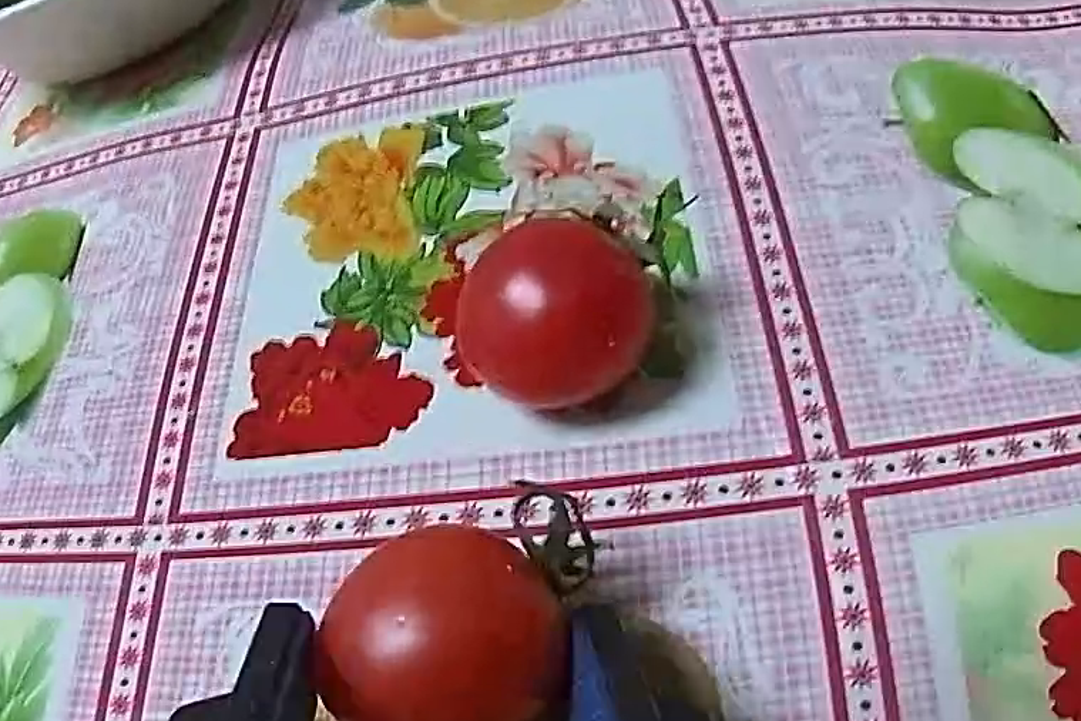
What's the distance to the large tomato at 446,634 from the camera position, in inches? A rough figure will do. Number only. 4
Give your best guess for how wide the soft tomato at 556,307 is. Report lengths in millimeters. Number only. 32
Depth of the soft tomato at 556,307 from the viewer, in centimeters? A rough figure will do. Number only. 14
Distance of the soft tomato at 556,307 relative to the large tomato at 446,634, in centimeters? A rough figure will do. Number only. 6
